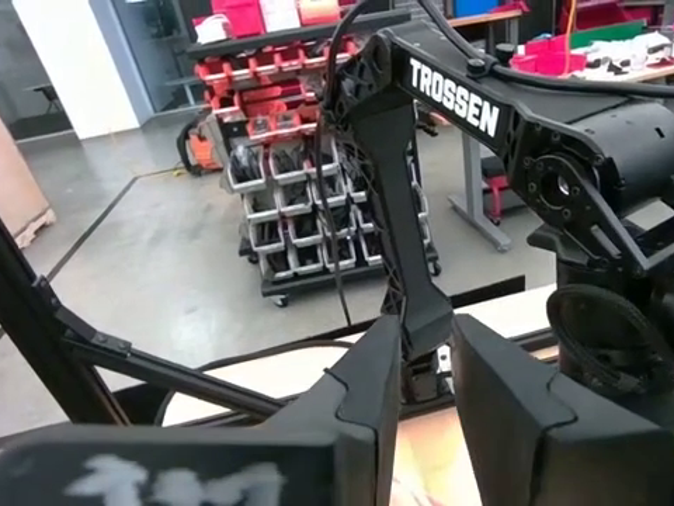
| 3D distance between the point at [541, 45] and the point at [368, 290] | 1.7 m |
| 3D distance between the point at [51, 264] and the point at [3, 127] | 1.2 m |
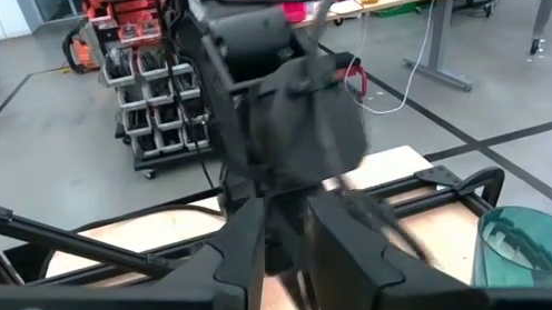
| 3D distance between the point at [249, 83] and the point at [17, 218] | 0.4 m |
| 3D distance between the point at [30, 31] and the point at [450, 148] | 5.8 m |
